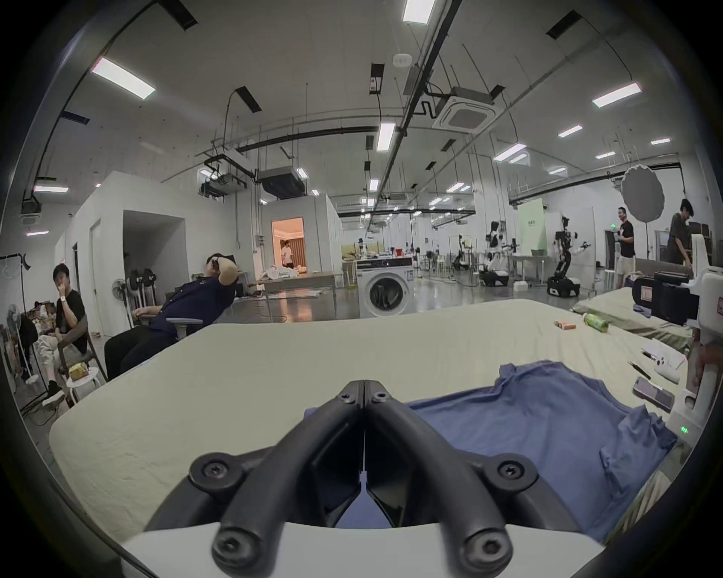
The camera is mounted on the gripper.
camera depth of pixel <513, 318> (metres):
0.8
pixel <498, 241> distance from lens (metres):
4.3
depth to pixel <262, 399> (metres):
0.4
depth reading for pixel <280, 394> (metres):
0.5
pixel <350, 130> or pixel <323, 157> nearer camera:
pixel <350, 130>
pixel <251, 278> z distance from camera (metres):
6.2
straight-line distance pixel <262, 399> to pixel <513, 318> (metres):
1.0
